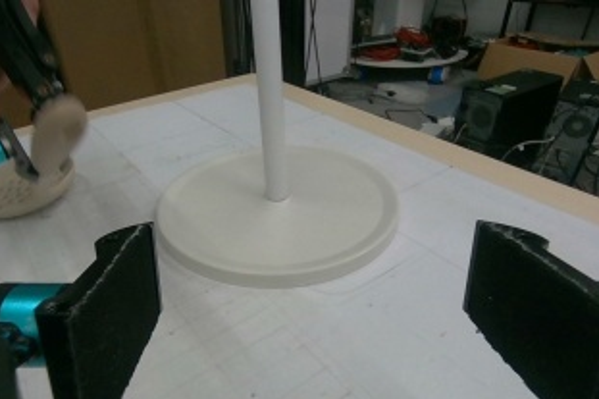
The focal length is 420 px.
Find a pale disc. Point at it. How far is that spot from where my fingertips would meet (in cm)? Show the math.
Where the fingertips would meet: pixel (302, 255), depth ≈ 11.2 cm
Pale disc: pixel (253, 241), depth ≈ 31.9 cm
Ahead = object depth − fingertip depth = 31.9 − 11.2 = 20.7 cm
Right of the fingertips ≈ -2.1 cm
Down from the fingertips ≈ 0.2 cm
Straight-line distance = √(ahead² + right² + down²) = √(20.7² + (-2.1)² + 0.2²) = 20.8 cm
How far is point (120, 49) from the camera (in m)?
1.84
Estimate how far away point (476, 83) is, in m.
1.74
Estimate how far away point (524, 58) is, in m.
2.52
